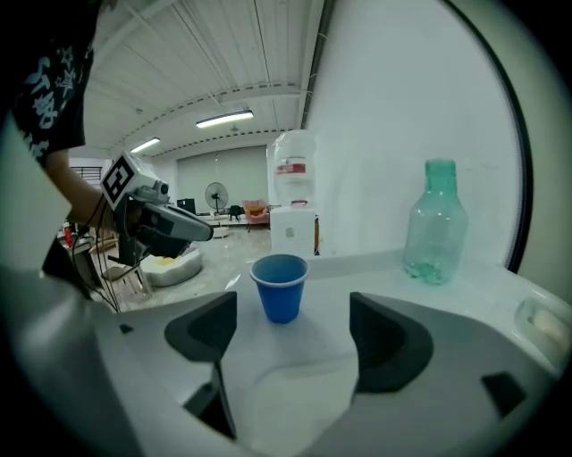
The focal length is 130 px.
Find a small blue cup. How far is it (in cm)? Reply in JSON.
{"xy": [280, 285], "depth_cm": 13.5}
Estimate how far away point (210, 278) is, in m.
1.499
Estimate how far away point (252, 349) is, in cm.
11.7
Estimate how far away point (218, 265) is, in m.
1.832
